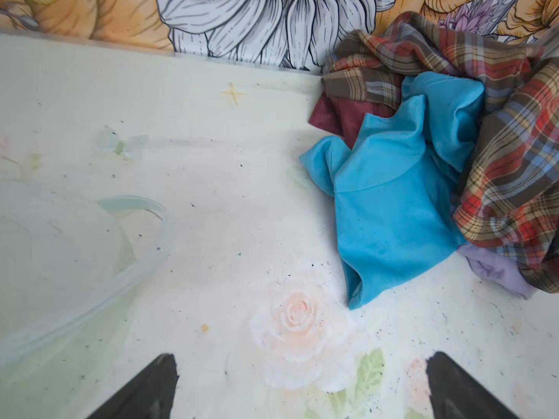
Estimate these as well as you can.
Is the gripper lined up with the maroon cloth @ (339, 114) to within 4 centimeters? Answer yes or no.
no
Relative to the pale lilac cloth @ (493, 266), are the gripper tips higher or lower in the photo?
lower
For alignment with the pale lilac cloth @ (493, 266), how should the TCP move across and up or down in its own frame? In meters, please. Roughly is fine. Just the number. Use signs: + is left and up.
(-0.26, -0.12)
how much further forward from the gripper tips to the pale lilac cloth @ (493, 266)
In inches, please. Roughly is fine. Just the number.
9
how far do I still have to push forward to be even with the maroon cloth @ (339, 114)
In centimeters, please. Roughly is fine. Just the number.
32
